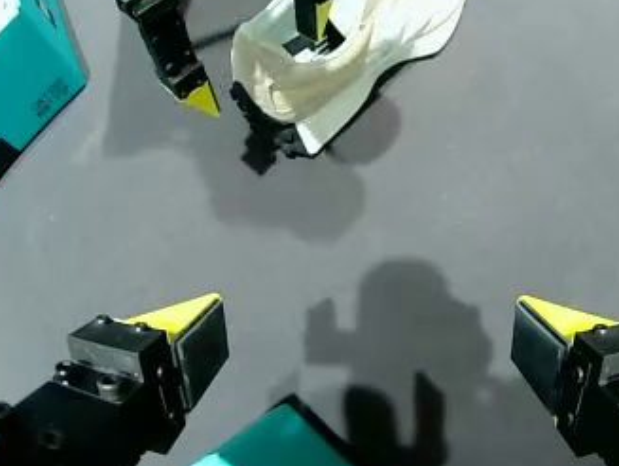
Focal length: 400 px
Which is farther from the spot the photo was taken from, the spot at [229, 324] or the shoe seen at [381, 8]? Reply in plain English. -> When the spot at [229, 324] and the shoe seen at [381, 8] are compared by camera distance, the farther is the spot at [229, 324].
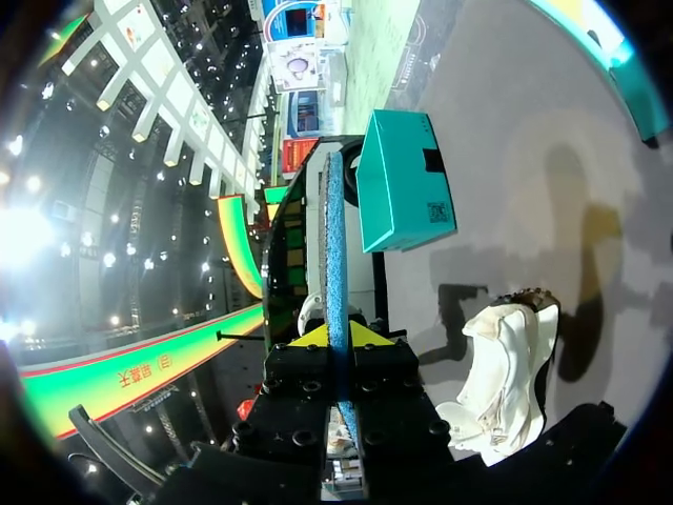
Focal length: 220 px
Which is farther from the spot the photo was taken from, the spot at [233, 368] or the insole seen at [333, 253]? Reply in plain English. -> When the spot at [233, 368] and the insole seen at [333, 253] are compared by camera distance, the farther is the spot at [233, 368].
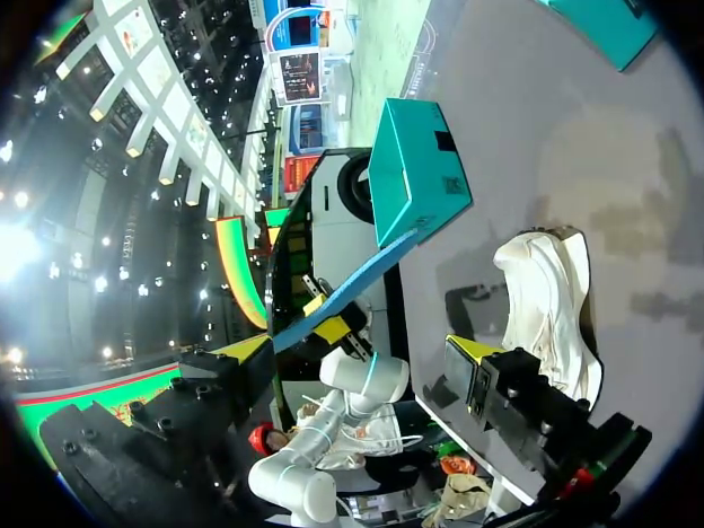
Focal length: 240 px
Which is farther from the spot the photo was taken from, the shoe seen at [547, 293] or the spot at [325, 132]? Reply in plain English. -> When the shoe seen at [547, 293] and the spot at [325, 132] are compared by camera distance, the farther is the spot at [325, 132].
